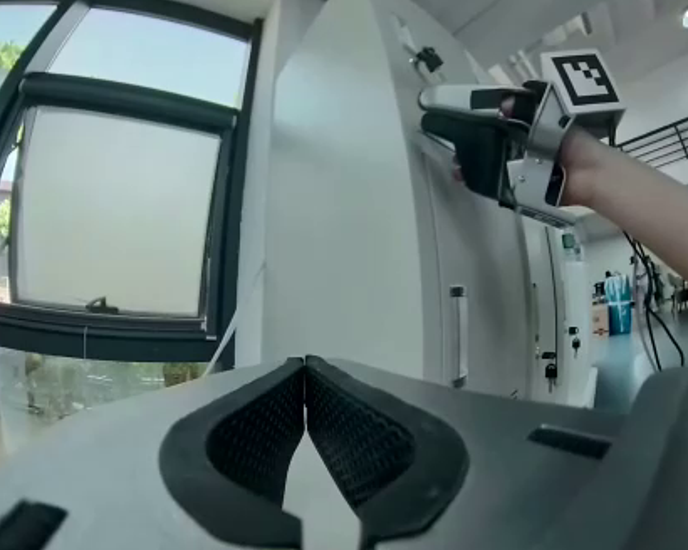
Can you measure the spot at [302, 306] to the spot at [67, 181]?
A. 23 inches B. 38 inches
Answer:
B. 38 inches
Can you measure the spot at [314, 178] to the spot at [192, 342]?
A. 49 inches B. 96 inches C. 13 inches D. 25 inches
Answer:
D. 25 inches
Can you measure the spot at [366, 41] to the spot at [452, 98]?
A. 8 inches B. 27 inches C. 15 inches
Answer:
A. 8 inches
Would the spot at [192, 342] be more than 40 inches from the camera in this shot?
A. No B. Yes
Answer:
A. No
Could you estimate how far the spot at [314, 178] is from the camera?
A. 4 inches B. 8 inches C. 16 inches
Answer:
C. 16 inches
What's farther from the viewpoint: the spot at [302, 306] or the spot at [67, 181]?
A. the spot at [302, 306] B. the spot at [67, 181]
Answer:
B. the spot at [67, 181]
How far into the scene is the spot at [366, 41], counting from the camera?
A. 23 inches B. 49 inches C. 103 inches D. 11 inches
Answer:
D. 11 inches
